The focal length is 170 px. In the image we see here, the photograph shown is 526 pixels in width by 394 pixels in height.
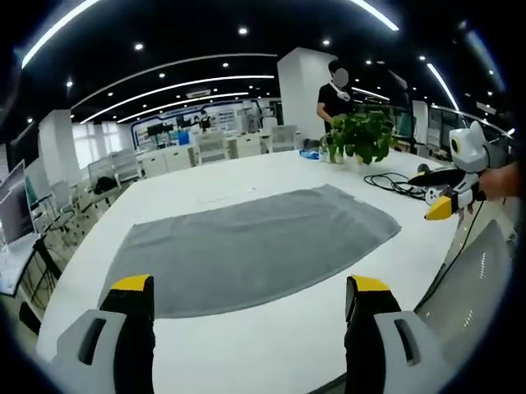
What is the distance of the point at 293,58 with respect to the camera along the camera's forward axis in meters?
2.70

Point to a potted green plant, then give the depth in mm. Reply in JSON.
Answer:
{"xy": [362, 135], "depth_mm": 623}

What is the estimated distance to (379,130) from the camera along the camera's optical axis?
58.9cm

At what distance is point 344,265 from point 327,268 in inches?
1.43

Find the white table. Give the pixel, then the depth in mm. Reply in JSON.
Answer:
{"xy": [271, 349], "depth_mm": 163}

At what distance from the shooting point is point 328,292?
23.6 centimetres

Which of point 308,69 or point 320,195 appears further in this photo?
point 308,69

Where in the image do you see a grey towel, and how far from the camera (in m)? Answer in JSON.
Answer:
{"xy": [255, 242], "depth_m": 0.372}

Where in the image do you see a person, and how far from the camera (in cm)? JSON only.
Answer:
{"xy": [336, 95], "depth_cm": 134.1}

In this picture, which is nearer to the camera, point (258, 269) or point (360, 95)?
point (258, 269)

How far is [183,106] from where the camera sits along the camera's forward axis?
5.32m

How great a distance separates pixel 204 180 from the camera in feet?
2.68

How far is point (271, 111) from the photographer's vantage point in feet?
18.57

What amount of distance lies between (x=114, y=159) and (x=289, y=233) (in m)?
2.97

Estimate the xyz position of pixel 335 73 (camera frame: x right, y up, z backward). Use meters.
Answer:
(0.794, 1.297, -1.296)

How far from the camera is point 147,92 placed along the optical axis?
3716mm

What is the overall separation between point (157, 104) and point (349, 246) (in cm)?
719.1

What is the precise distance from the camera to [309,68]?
2.61 meters

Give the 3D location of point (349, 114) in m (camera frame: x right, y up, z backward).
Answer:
(0.435, 0.401, -0.666)

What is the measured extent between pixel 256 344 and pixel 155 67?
4.50 metres

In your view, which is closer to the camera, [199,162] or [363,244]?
[363,244]
